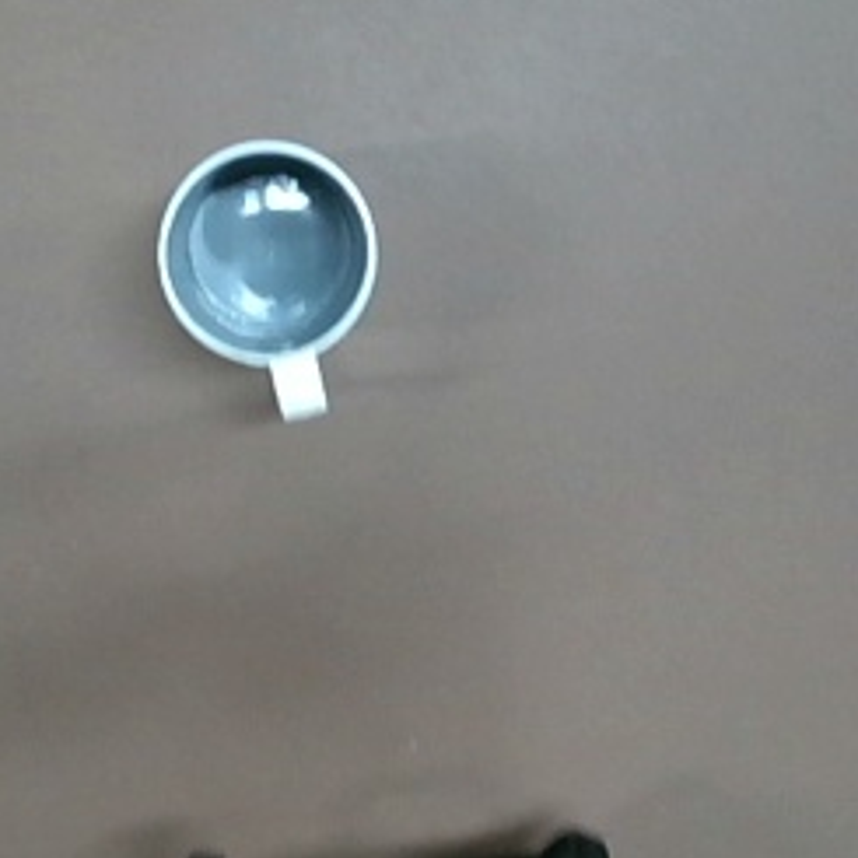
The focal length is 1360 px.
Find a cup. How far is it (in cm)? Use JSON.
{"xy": [267, 229], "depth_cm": 57.9}
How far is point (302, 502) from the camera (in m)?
0.624
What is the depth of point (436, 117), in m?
0.597
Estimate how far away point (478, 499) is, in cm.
62.4
